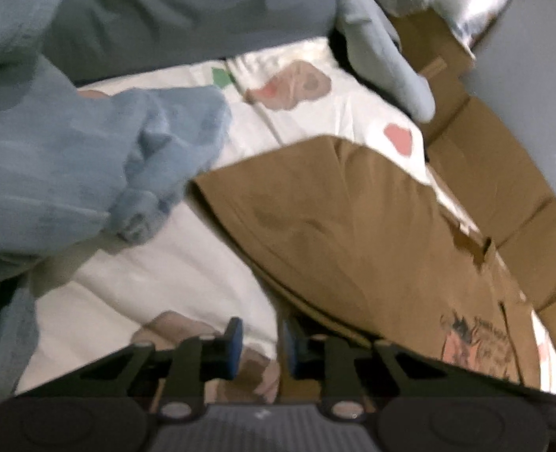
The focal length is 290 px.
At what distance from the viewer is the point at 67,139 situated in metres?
0.132

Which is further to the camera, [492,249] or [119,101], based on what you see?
[492,249]

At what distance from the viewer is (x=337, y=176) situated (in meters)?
0.276

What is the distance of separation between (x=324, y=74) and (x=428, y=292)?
0.326 meters

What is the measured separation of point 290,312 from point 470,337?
0.778ft

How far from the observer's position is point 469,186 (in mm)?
572

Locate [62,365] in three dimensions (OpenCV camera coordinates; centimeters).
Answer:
(-11.0, 6.9, 10.8)

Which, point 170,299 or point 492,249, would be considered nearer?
point 170,299

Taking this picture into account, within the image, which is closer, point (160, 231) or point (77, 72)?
point (160, 231)

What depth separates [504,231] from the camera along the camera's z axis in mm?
527

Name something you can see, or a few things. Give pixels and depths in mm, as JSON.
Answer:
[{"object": "brown T-shirt", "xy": [344, 234], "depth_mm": 244}, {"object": "crumpled light blue denim garment", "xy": [49, 167], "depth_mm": 114}, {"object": "dark grey-blue garment", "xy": [186, 17], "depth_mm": 260}, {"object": "white printed bedsheet", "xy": [147, 261], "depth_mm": 169}]

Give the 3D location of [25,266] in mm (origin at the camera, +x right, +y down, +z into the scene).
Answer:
(-119, 16, 101)

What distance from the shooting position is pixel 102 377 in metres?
0.067

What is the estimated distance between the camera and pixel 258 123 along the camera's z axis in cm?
30.6

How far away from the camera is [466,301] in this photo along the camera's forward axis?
0.305 meters

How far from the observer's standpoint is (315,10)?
355 mm

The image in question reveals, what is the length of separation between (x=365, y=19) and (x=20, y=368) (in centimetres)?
56.0

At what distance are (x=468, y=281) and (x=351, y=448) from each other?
38.3 centimetres
